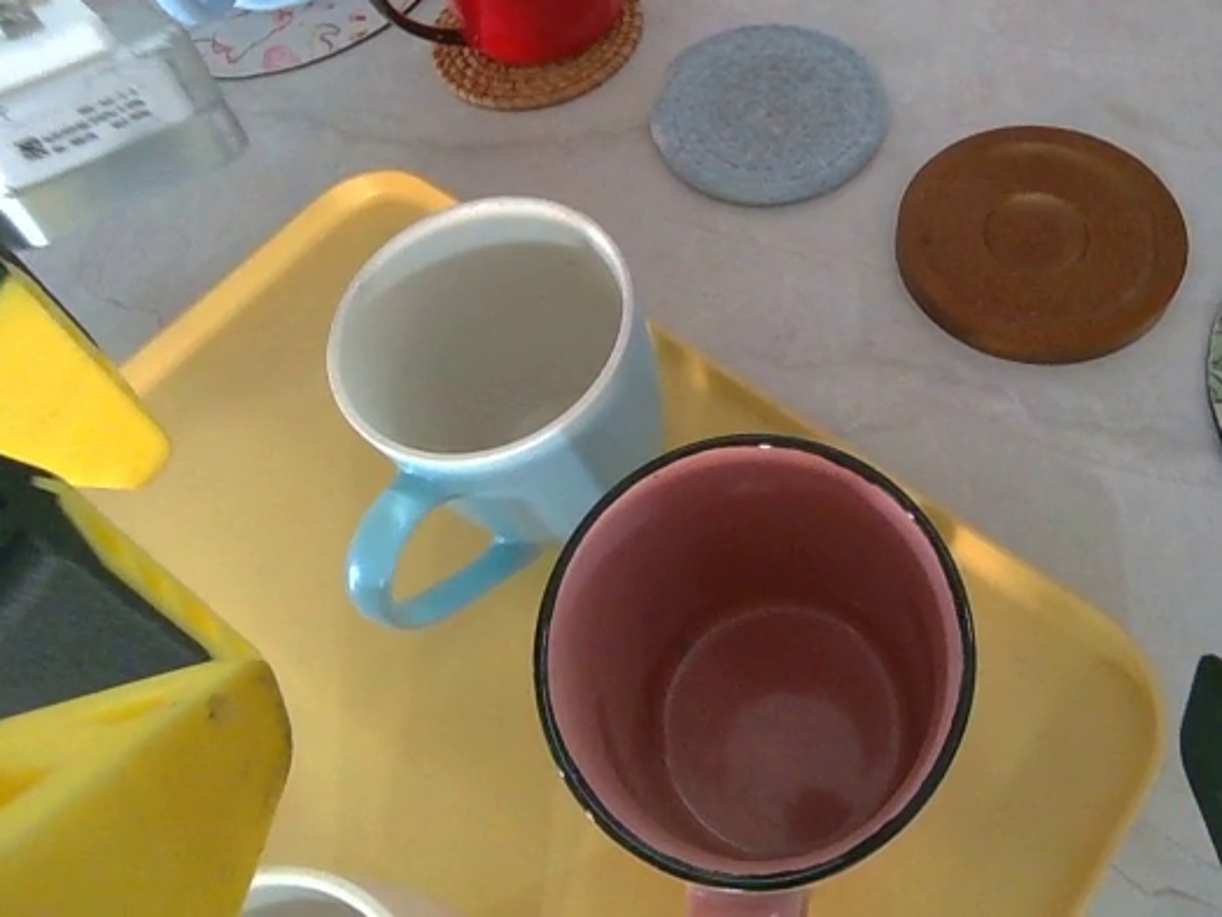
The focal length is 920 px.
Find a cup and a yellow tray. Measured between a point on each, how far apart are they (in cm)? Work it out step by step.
Cup: at (756, 647), depth ≈ 28.7 cm
Yellow tray: at (423, 782), depth ≈ 28.2 cm
Gap in the image plane ≈ 11.1 cm
Depth gap = 28.7 - 28.2 = 0.5 cm
Total distance = sqrt(gap in the image plane^2 + depth gap^2) = sqrt(11.1^2 + 0.5^2) = 11.1 cm
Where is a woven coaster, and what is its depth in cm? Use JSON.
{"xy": [486, 82], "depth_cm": 43.7}
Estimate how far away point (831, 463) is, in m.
0.20
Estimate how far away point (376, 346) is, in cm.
25.7
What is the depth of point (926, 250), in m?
0.36
